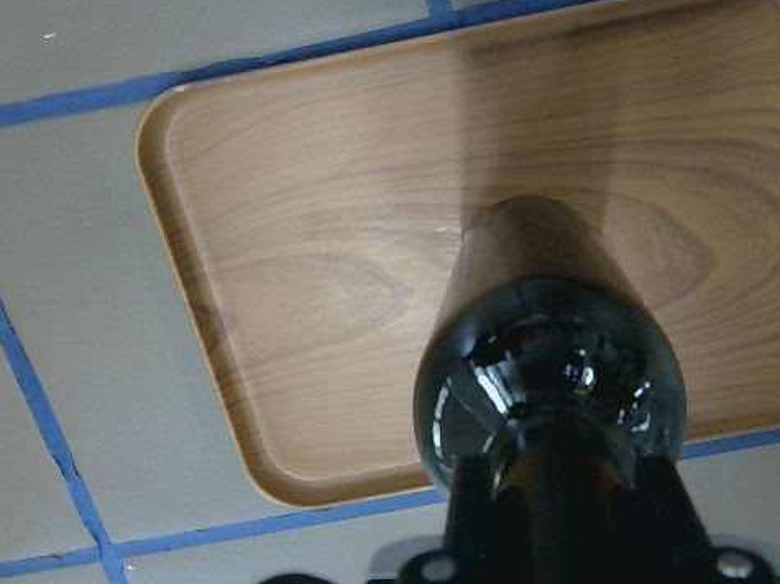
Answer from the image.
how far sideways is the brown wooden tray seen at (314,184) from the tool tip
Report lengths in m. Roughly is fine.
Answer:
Something like 0.10 metres left.
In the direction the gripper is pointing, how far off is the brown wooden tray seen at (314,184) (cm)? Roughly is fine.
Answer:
That'd be 20 centimetres.
